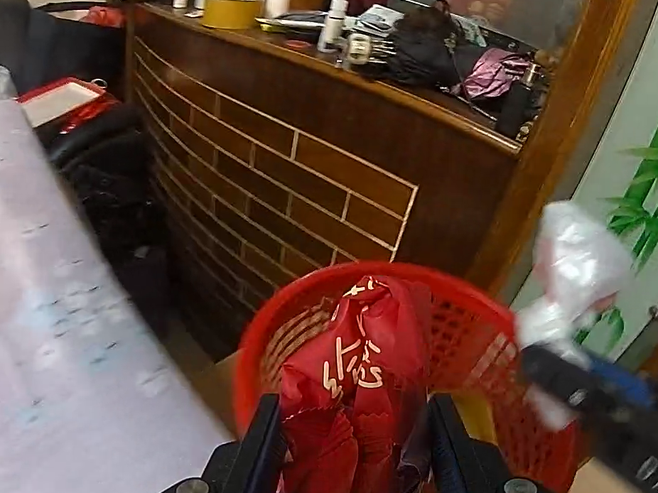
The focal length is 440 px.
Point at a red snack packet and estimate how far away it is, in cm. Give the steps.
Pixel: (352, 392)
Endpoints: (283, 428), (405, 440)
Apparent size = sqrt((405 - 283)^2 + (440 - 428)^2) = 123 px
True size ≈ 2.8 cm
Depth = focal length * true size / apparent size = 440 * 2.8 / 123 = 10.0 cm
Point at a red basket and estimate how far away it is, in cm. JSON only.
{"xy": [474, 331], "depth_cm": 32.4}
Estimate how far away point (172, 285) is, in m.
1.137
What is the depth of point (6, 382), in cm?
20.8
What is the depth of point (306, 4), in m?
0.690
